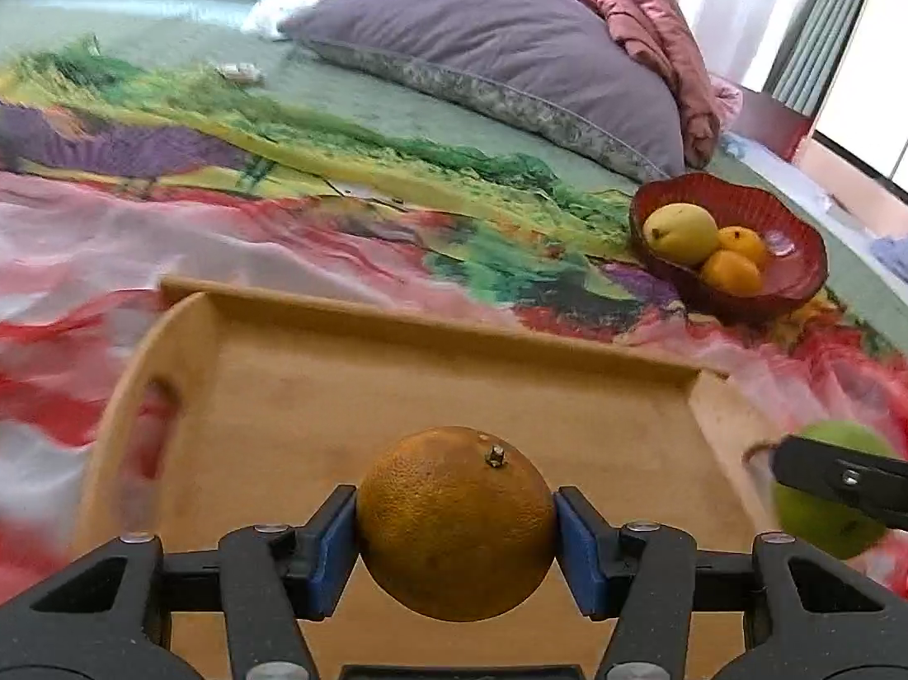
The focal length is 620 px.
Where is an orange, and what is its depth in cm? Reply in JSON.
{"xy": [453, 509], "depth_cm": 12.4}
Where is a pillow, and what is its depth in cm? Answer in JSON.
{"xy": [462, 25], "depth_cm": 83.6}
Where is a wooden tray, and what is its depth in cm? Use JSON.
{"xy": [292, 391], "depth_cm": 29.5}
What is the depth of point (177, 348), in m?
0.265
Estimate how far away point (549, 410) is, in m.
0.344
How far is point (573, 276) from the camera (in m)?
0.488
